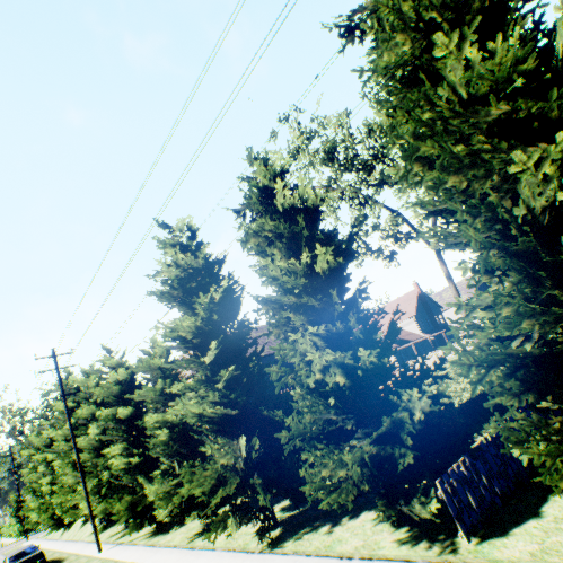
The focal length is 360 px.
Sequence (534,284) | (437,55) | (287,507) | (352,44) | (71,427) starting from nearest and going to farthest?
(534,284), (437,55), (352,44), (287,507), (71,427)

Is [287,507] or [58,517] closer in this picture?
[287,507]

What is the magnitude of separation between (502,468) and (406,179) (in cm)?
661

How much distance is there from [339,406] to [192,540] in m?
10.9

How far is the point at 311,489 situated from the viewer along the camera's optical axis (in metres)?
8.57

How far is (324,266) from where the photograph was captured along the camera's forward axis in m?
9.19

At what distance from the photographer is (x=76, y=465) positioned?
26.9m

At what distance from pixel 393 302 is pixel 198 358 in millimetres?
53624

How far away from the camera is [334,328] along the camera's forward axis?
8616mm

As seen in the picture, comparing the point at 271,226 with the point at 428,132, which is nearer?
the point at 428,132

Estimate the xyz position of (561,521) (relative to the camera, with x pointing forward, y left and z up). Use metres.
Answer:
(6.10, -5.07, -4.36)

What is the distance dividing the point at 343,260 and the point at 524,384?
5.55m

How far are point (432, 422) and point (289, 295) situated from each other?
185 inches

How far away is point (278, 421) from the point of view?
11708 millimetres

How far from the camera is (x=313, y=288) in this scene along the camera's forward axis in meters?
9.62

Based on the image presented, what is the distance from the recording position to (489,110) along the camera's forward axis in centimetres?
549

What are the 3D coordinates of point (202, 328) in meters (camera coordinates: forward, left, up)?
(12.83, 2.80, -1.73)

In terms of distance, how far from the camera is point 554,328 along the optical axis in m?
5.23

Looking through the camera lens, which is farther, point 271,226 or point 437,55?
point 271,226

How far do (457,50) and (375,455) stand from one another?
785 cm

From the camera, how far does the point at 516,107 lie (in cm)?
535

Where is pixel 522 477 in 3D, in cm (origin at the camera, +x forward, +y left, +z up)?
(780, -552, -450)

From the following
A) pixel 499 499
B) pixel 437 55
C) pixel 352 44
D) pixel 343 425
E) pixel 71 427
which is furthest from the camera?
pixel 71 427
